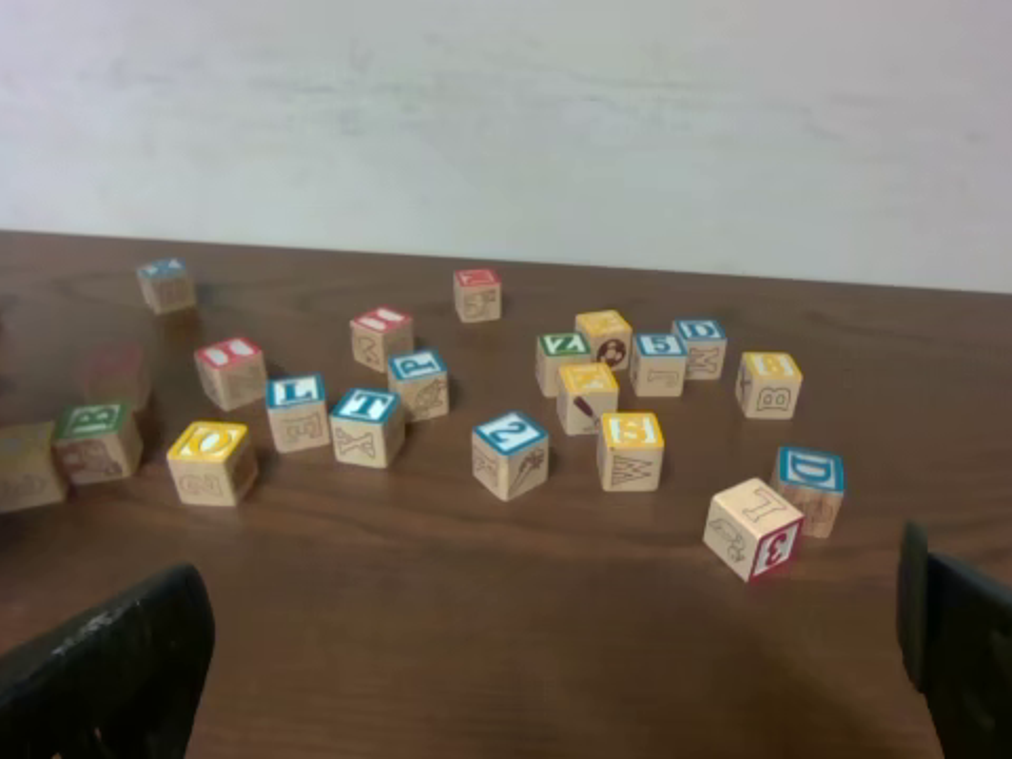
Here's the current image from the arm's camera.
If the wooden cube at <751, 536> slid into the yellow-faced cube at <211, 456>, which way would the yellow-faced cube at <211, 456> get knocked from the camera's view, right or left? Return JSON.
=> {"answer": "left"}
Which side of the yellow-faced cube at <211, 456>, left or right in the camera view, faces away from the wooden cube at <751, 536>? Return JSON.
=> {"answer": "left"}
